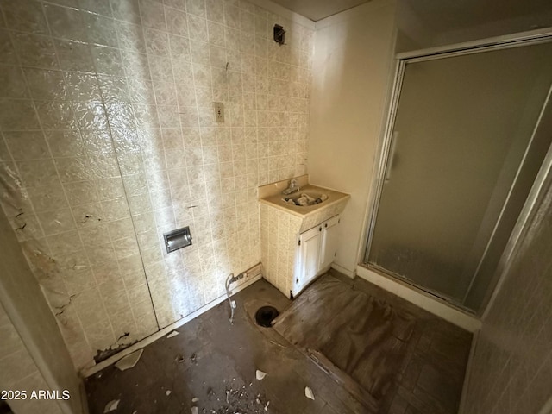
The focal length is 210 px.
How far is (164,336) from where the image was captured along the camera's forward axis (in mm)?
1565

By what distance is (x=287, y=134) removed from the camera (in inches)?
76.9

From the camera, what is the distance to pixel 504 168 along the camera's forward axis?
1.42 meters

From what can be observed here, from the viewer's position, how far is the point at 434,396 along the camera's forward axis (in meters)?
1.21

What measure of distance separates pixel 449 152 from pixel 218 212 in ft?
6.09

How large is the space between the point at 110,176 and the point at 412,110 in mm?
2187

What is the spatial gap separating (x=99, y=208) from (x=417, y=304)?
246cm

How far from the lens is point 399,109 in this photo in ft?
5.69

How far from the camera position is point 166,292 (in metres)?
1.52

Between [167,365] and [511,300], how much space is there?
205 centimetres

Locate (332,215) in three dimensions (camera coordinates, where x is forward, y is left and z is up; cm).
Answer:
(195, -53, -8)

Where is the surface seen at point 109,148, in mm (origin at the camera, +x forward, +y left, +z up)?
(1107, 889, 310)

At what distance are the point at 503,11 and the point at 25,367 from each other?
3.36 metres

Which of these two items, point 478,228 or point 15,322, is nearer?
point 15,322

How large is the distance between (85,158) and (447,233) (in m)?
2.54

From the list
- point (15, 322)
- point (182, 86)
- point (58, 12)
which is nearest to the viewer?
point (15, 322)

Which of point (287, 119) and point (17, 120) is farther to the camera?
point (287, 119)

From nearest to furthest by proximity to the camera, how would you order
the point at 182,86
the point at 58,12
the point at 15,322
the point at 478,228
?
the point at 15,322
the point at 58,12
the point at 182,86
the point at 478,228

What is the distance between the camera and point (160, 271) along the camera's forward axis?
1457 mm

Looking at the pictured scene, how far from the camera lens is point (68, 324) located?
120 cm

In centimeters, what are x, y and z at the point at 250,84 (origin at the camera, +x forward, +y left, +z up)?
(157, 19, 93)

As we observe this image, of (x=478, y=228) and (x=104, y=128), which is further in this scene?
(x=478, y=228)

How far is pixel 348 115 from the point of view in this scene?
1831 millimetres
